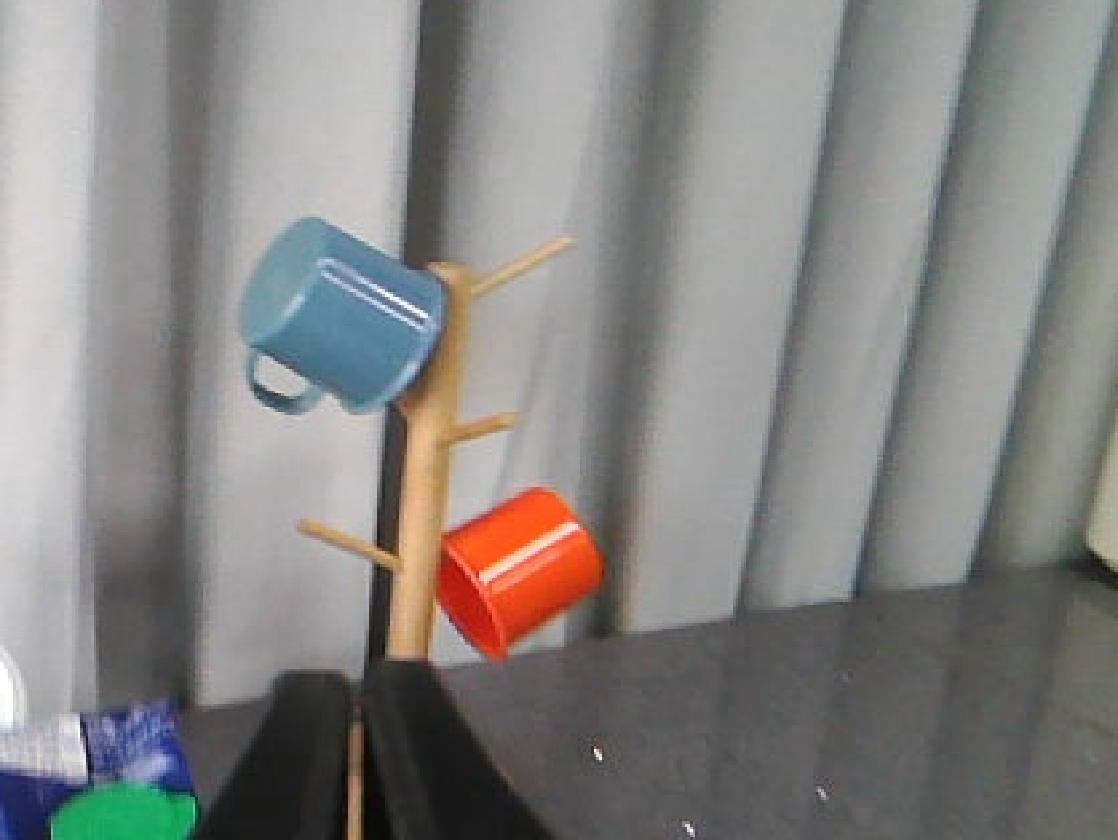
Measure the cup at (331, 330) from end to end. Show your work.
Actual span ≈ 8.8 cm
Edges: (248, 289), (418, 373)
Span in the image = √((418 - 248)² + (373 - 289)²) = 190 px
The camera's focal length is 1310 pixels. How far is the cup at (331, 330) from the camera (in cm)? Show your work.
Depth = focal length × actual span / span in the image = 1310 × 8.8 / 190 = 60.7 cm
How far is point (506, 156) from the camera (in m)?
0.750
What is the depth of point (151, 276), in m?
0.713
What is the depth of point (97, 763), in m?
0.343
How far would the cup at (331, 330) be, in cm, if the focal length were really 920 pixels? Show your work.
Depth = focal length × actual span / span in the image = 920 × 8.8 / 190 = 42.6 cm
